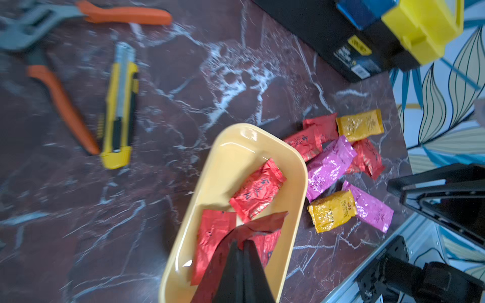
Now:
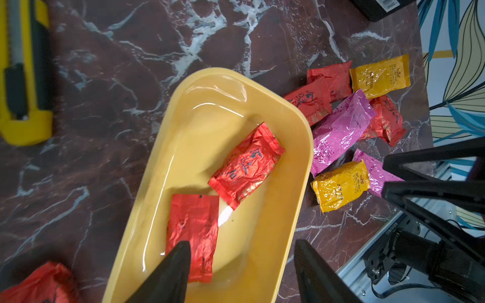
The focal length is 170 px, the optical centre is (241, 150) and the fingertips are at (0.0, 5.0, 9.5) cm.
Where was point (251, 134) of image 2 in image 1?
[262, 166]
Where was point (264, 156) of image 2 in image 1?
[271, 183]
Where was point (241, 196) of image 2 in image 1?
[253, 213]
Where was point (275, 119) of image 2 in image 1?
[279, 156]
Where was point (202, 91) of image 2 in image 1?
[228, 136]
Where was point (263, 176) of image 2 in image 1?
[270, 198]
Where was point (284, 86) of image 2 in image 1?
[285, 130]
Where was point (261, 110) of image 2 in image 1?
[269, 149]
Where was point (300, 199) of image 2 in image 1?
[298, 219]
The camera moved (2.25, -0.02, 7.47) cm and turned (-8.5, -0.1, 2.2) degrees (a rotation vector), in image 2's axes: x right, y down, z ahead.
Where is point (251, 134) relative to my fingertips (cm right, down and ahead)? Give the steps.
Match in image 1: (262, 166)
Lens distortion: small, but non-square pixels can throw off triangulation
Estimated depth: about 21.4 cm
Right of the camera = (x - centre x) * depth / focal length = (251 - 241) * 21.4 / 170 = 1.3 cm
Down from the camera = (y - centre y) * depth / focal length = (134 - 150) * 21.4 / 170 = -2.0 cm
From the fingertips = (right, down, depth) - fingertips = (1.3, -2.0, 21.4) - (0.0, 5.0, 9.5) = (1.3, -7.0, 11.9) cm
If I closed now, would that point be between the fingertips? no
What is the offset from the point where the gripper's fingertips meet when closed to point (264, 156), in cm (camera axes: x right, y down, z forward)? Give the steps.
Match in image 1: (271, 183)
Lens distortion: small
Without the rotation = (271, 183) rotated by (8.5, 0.1, -2.2) degrees = (272, 156)
Disparity in x = 272 - 264 = 8 px, too small to triangulate
Estimated depth: about 21.2 cm
Right of the camera = (x - centre x) * depth / focal length = (264 - 241) * 21.2 / 170 = 2.9 cm
Down from the camera = (y - centre y) * depth / focal length = (156 - 150) * 21.2 / 170 = 0.7 cm
From the fingertips = (right, down, depth) - fingertips = (2.9, 0.7, 21.2) - (0.0, 5.0, 9.5) = (2.9, -4.3, 11.7) cm
If I closed now, would that point be between the fingertips? no
